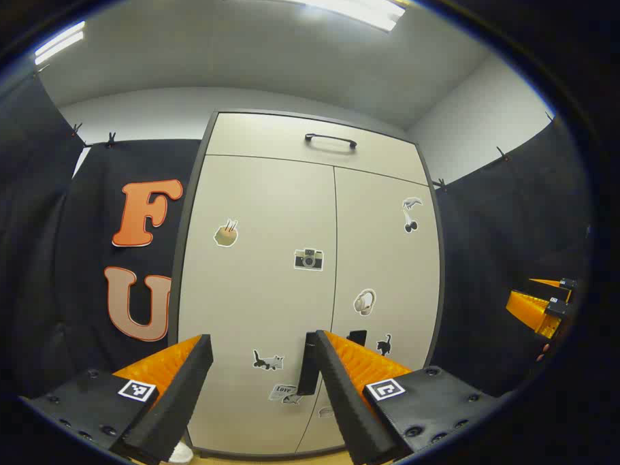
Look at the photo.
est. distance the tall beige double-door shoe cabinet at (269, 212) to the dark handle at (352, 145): 25.8 centimetres
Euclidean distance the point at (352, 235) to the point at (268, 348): 25.9 centimetres
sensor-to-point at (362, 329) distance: 33.6 centimetres
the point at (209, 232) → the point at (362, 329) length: 32.2 centimetres
